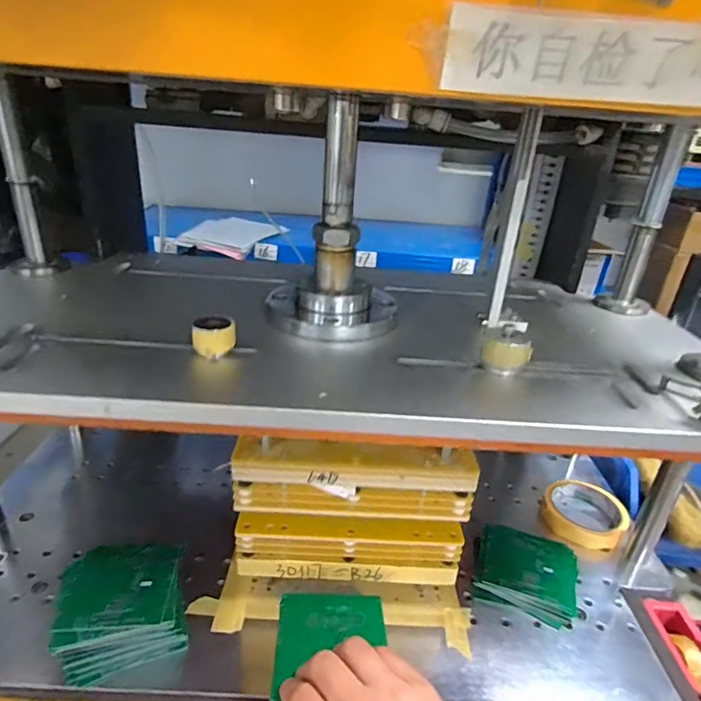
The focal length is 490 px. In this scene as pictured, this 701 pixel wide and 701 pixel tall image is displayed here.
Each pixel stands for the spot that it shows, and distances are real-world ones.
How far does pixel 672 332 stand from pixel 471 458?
0.993 feet

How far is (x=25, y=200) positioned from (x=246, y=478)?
0.40 metres

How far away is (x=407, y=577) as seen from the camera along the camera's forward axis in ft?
1.42

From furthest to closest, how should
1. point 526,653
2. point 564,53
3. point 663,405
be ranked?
point 526,653 > point 663,405 > point 564,53

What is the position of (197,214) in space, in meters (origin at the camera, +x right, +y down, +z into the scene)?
(-0.526, -0.468, 1.701)

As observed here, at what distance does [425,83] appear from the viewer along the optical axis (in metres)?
0.27

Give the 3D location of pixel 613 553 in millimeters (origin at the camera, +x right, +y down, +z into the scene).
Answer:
(288, 222, 532)

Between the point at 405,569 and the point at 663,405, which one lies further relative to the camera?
the point at 405,569

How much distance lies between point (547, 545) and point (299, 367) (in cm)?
32.5

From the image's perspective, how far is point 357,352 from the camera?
0.47 m

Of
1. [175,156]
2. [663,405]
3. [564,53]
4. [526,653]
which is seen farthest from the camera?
[175,156]

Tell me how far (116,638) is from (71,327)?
335mm

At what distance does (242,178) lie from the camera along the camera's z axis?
1826 millimetres

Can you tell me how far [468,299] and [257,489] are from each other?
328mm

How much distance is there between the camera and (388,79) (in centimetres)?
27.2

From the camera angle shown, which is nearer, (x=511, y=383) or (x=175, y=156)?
(x=511, y=383)

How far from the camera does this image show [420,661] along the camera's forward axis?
1.342 feet

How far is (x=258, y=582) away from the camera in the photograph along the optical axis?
1.505ft

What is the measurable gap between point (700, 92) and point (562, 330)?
277 mm

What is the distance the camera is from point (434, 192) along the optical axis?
182.7 centimetres

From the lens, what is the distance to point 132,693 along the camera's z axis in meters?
0.37

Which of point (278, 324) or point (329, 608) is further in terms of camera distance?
point (278, 324)

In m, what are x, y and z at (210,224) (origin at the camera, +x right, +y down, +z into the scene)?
(-0.443, -0.399, 1.563)
